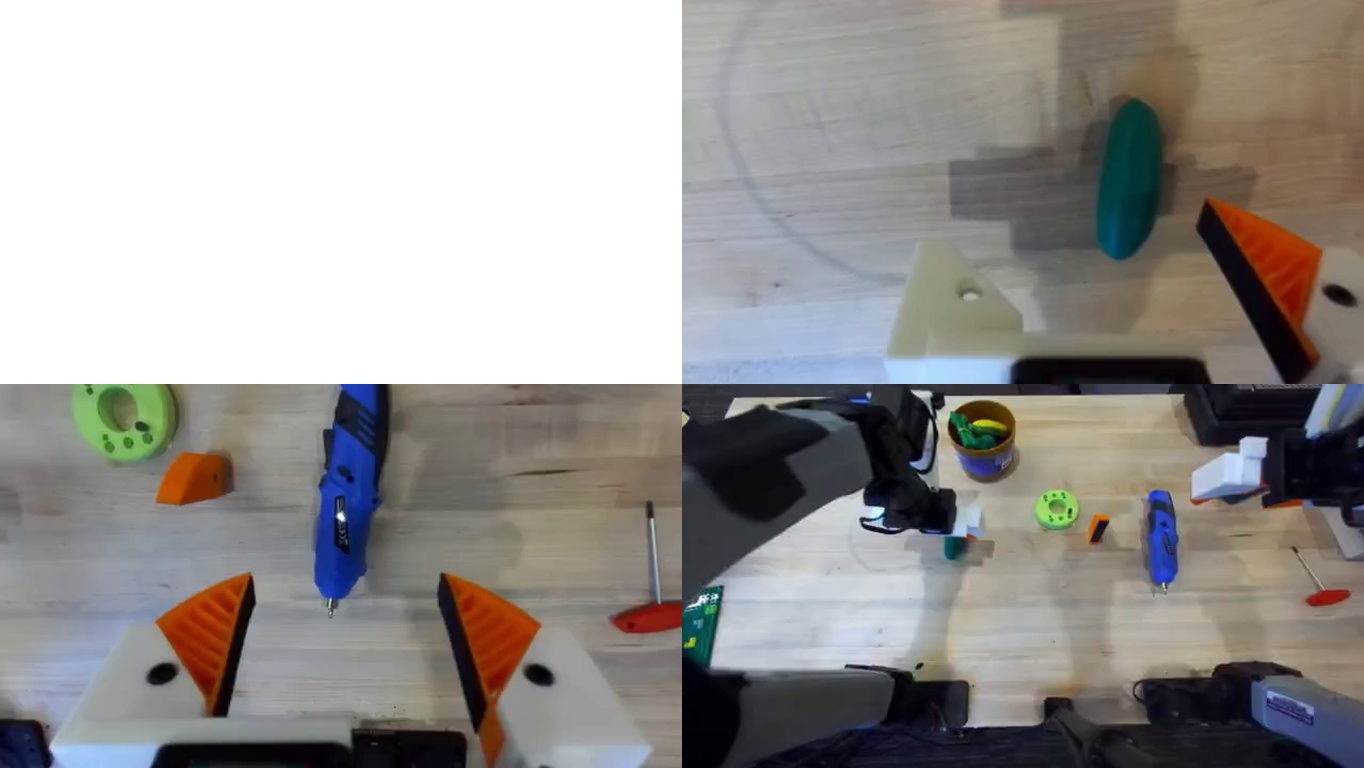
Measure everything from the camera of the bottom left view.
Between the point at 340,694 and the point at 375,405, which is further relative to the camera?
the point at 340,694

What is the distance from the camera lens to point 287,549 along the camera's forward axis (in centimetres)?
39.1

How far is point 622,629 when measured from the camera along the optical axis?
14.92 inches

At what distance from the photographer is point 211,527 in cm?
38.9

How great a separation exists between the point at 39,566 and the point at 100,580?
0.068 m

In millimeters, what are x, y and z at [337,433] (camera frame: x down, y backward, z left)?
(-114, -326, 7)

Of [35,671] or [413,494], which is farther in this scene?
[35,671]

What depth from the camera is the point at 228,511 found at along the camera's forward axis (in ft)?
1.260

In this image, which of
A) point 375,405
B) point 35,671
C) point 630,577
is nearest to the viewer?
point 375,405

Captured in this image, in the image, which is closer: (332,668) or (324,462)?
(324,462)

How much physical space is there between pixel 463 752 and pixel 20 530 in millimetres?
524

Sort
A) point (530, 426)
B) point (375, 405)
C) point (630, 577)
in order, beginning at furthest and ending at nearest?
point (630, 577), point (530, 426), point (375, 405)

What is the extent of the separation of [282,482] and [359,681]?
0.226m

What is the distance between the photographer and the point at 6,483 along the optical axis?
0.391m

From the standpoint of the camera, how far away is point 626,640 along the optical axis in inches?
15.45

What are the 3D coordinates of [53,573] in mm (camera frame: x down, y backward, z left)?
(4, -414, 310)

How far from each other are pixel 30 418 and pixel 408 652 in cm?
43.7

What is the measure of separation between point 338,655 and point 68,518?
0.311m

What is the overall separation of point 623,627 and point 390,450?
0.929 ft

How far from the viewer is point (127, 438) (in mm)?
355

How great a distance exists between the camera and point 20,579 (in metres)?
0.419

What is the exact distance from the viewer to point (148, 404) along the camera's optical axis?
342mm

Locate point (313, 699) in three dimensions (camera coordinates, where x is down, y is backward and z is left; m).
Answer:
(0.144, -0.434, 0.035)
